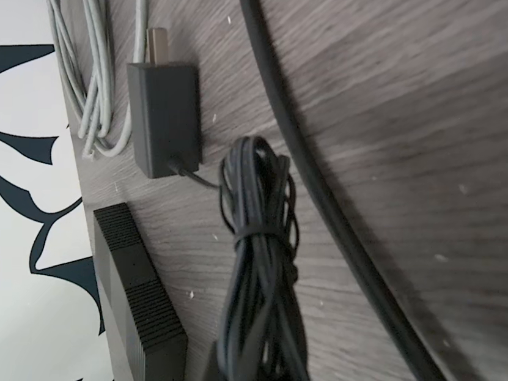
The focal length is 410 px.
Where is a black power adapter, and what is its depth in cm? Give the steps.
Location: (161, 84)
Endpoints: (158, 28), (170, 175)
Apparent span = sqrt((170 - 158)**2 + (175 - 28)**2) = 147 px
Actual span ~ 6.8 cm
Distance from the camera = focal length * actual span / apparent span = 410 * 6.8 / 147 = 19.0 cm
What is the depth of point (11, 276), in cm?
61.0
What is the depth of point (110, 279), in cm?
32.6
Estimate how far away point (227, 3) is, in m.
0.163
